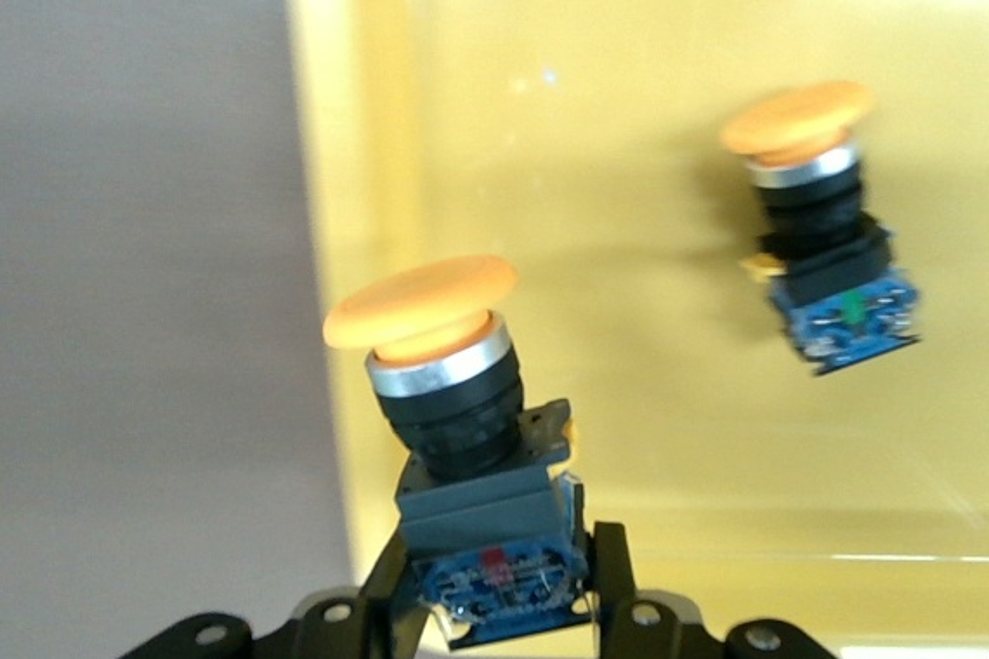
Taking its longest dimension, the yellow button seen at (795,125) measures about 0.040 metres.
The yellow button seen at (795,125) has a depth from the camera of 0.178 metres.
